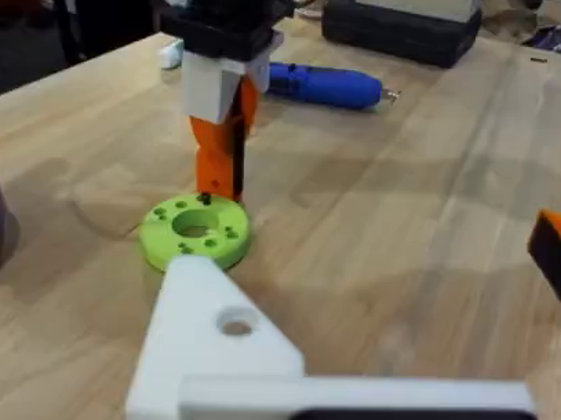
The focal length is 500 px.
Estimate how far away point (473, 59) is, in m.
0.817
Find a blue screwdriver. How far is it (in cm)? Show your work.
Location: (337, 87)
Endpoints: (331, 105), (336, 69)
Size in the image = √((336 - 331)² + (105 - 69)²) = 36 px
Physical size ≈ 4.4 cm
Depth = focal length · physical size / size in the image = 500 · 4.4 / 36 = 61.1 cm
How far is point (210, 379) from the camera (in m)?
0.103
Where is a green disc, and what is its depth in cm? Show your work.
Location: (189, 227)
Endpoints: (141, 232), (248, 232)
Size in the image = 248 - 141 = 107 px
Physical size ≈ 8.5 cm
Depth = focal length · physical size / size in the image = 500 · 8.5 / 107 = 39.7 cm
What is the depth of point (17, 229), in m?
0.425
